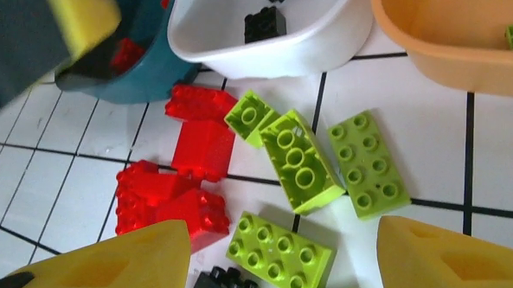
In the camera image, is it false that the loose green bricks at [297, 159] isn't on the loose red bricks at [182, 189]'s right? yes
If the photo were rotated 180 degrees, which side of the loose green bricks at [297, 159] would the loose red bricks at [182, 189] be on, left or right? right
